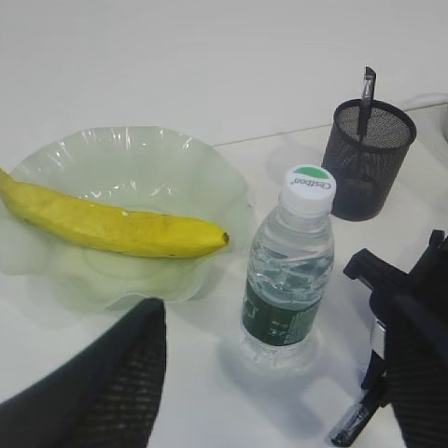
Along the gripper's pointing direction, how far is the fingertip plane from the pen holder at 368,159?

Approximately 330 millimetres

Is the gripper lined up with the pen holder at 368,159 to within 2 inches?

No

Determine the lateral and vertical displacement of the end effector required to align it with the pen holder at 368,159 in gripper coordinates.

Right by 91 millimetres / down by 41 millimetres

